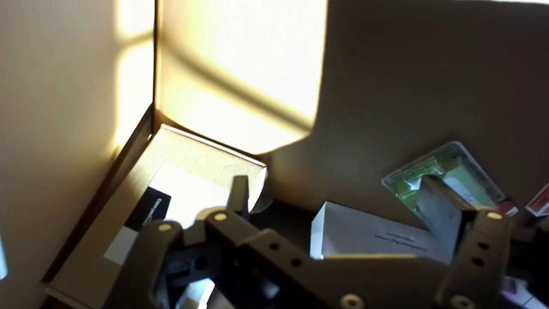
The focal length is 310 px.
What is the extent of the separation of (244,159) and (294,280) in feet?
1.174

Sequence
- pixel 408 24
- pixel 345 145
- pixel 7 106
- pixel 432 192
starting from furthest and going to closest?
pixel 345 145
pixel 408 24
pixel 7 106
pixel 432 192

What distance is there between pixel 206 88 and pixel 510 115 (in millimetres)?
342

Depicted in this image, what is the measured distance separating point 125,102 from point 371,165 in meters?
0.323

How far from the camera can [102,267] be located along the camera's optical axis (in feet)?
1.174

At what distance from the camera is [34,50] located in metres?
0.253

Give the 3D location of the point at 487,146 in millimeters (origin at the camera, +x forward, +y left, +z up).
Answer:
(350, -235, 10)

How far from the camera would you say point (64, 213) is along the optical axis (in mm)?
357

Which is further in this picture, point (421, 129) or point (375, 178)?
point (375, 178)

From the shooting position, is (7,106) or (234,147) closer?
(7,106)

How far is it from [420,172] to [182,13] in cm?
33.6

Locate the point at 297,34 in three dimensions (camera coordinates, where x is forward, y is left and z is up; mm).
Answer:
(324, -22, 124)

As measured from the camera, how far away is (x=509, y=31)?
28.6cm

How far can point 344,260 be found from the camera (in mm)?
95

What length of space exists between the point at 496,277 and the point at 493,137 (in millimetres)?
324

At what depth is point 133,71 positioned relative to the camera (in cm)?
39.9

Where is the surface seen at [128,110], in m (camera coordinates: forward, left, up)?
(0.420, 0.197, 0.060)

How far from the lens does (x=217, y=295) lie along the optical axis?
38.2cm

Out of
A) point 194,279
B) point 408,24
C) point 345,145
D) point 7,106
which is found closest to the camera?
point 194,279

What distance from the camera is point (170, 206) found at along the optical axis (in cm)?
39.3

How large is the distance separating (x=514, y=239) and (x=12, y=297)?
16.64 inches

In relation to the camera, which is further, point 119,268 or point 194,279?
point 119,268

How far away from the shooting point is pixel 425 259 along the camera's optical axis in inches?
3.78
